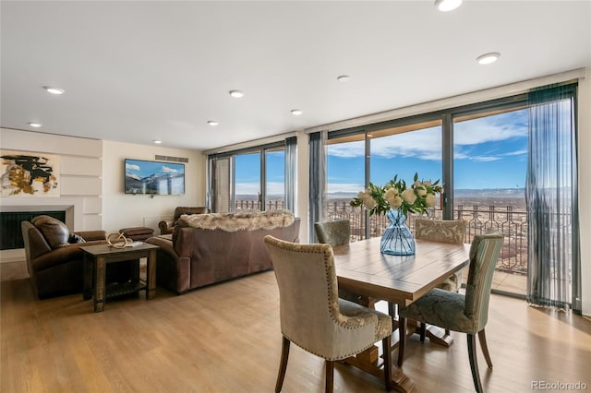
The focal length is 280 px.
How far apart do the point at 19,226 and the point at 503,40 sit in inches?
308

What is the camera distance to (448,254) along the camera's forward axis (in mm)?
2223

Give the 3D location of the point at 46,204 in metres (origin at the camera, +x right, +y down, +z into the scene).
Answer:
(-4.82, 0.15, 5.49)

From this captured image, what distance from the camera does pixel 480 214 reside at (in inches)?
181

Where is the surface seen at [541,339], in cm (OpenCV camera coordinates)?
(208, 120, 239)

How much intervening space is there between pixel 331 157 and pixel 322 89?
205cm

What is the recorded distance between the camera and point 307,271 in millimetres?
1445

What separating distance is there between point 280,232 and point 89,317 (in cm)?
251

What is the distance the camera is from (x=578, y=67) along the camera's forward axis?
278cm

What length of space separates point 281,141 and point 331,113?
1.84 m

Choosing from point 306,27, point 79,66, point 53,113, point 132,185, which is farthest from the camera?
point 132,185

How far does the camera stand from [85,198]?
597 centimetres

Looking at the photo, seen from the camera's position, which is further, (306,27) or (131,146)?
(131,146)

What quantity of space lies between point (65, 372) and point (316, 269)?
1.94 metres

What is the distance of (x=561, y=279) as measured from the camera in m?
2.94

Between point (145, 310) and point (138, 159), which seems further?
point (138, 159)

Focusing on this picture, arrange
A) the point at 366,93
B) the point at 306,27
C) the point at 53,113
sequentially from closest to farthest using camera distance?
the point at 306,27, the point at 366,93, the point at 53,113

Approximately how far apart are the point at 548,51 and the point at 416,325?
2.65 meters

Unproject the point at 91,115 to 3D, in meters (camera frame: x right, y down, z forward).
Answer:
(-3.17, -1.26, 4.41)

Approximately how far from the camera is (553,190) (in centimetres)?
297

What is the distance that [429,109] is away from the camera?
12.6ft

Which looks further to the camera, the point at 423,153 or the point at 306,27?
the point at 423,153

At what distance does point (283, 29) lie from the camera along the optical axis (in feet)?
7.00
